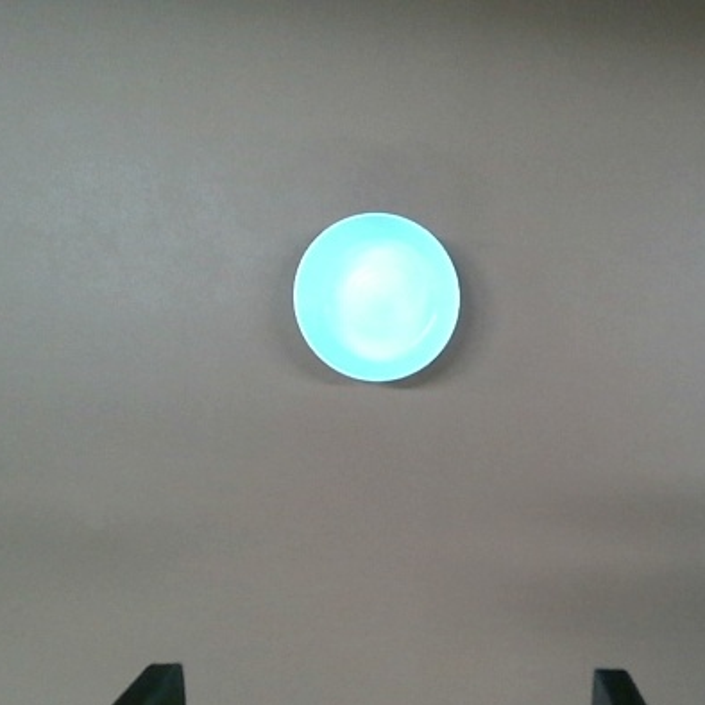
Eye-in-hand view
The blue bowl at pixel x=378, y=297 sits 20.9in from the camera.
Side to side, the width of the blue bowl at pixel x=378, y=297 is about 4.8in.
